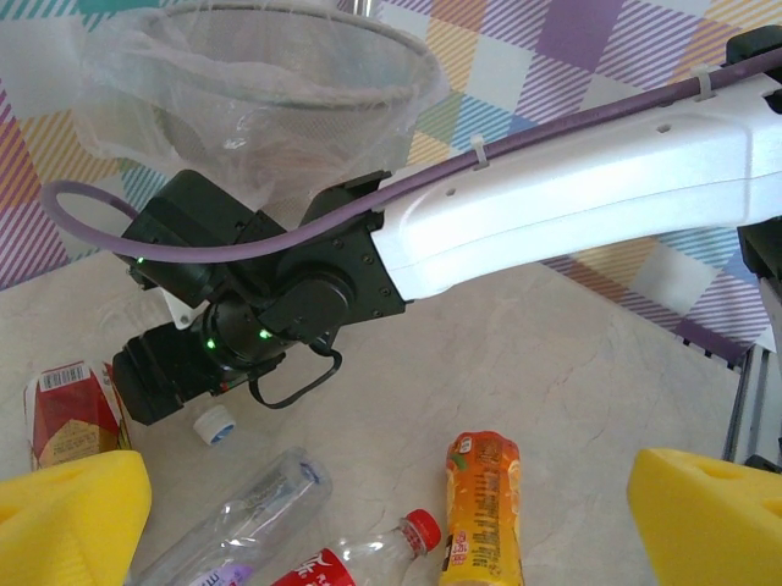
Would it be a mistake to describe the loose white cap at 216,425 as being to the right of the orange bottle at 479,506 in this photo? Answer: yes
If this image were mirrored top-to-bottom, would the loose white cap at 216,425 then be to the right or left of the orange bottle at 479,506? Answer: left
